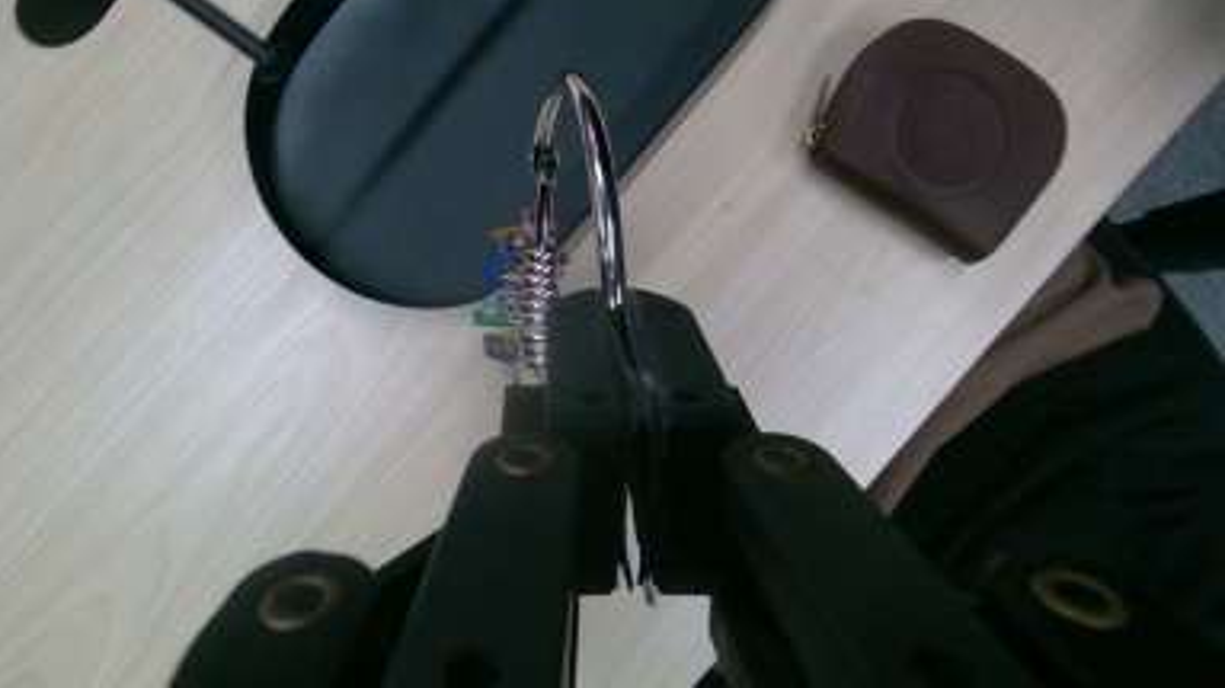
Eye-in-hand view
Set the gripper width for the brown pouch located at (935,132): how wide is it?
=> Best guess: 105 millimeters.
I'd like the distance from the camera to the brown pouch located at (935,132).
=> Looks like 316 millimeters.
